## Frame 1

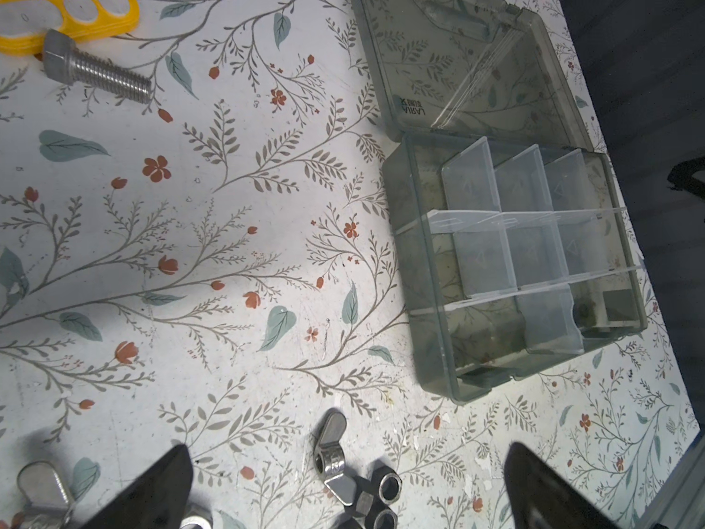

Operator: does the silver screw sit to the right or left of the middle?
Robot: left
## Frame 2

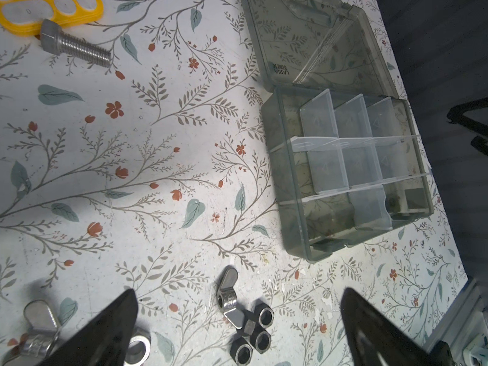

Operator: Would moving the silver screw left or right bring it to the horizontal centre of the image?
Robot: right
